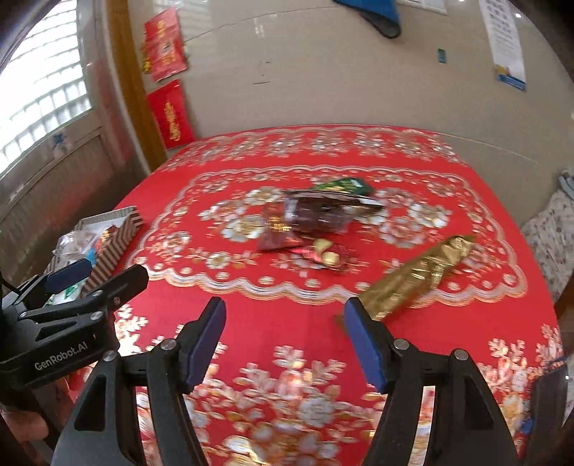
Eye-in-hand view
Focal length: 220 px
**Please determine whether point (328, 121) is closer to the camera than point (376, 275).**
No

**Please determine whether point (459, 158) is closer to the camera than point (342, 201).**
No

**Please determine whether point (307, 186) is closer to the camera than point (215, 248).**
No

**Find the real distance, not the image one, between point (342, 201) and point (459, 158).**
About 0.402 metres, straight-line.

